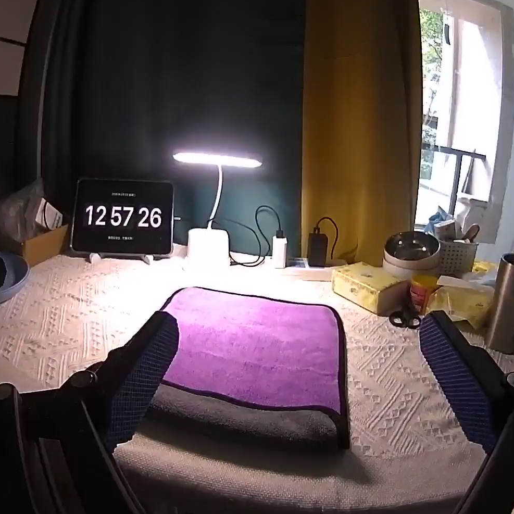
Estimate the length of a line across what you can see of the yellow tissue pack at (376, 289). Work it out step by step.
True size ≈ 15.0 cm
Opposite edges: (334, 269), (403, 303)
Apparent size = sqrt((403 - 334)^2 + (303 - 269)^2) = 77 px
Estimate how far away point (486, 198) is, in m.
2.171
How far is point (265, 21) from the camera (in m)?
0.602
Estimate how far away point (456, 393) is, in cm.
7.9
